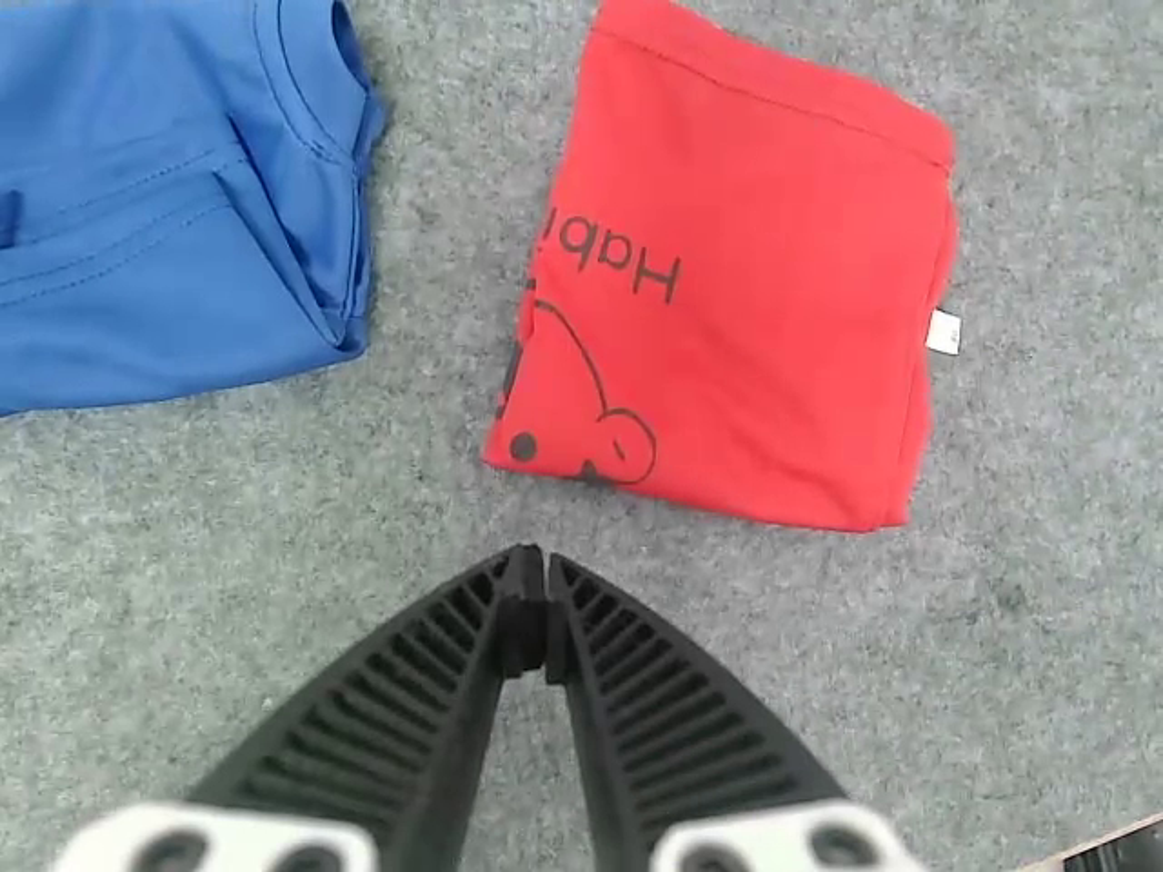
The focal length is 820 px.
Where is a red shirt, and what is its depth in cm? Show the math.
Location: (738, 271)
Edge pixels: (690, 504), (800, 60)
Apparent span = sqrt((800 - 690)^2 + (504 - 60)^2) = 457 px
Real span: about 16.2 cm
Depth = focal length * real span / apparent span = 820 * 16.2 / 457 = 29.1 cm
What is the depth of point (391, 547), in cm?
27.9
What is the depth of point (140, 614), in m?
0.26
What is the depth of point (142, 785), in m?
0.26
